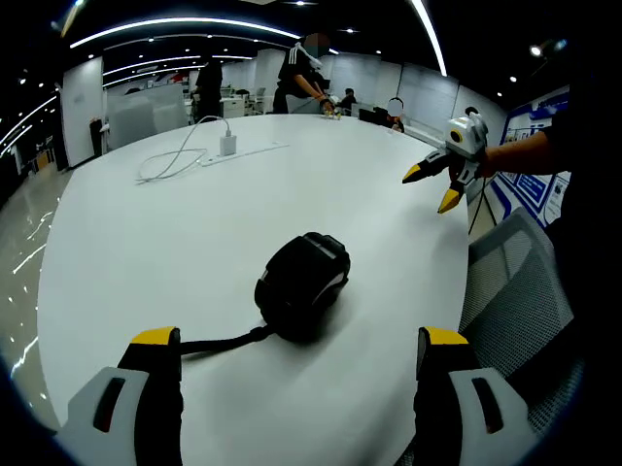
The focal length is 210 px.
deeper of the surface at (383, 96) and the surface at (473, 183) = The surface at (383, 96)
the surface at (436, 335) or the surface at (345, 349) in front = The surface at (436, 335)
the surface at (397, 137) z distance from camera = 1285 mm
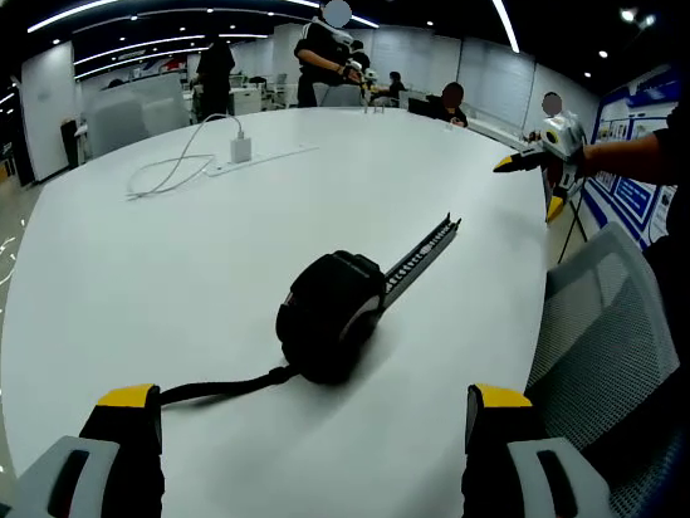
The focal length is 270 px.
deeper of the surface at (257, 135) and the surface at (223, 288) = The surface at (257, 135)
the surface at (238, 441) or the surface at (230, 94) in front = The surface at (238, 441)
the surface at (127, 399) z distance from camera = 64 mm
